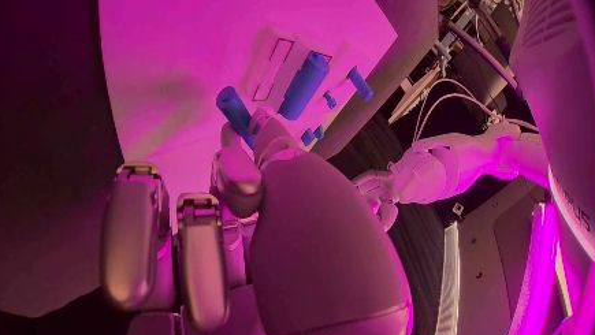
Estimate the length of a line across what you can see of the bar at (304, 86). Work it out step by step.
Actual span ≈ 2.3 cm
Endpoints: (293, 79), (314, 92)
Span in pixels = √((314 - 293)² + (92 - 79)²) = 25 px
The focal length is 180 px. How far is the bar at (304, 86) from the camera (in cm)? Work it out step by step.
Distance = focal length × actual span / span in pixels = 180 × 2.3 / 25 = 16.6 cm
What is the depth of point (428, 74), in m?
1.13
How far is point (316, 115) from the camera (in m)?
0.30
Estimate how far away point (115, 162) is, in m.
0.12
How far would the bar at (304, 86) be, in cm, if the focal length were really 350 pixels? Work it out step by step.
Distance = focal length × actual span / span in pixels = 350 × 2.3 / 25 = 32.2 cm
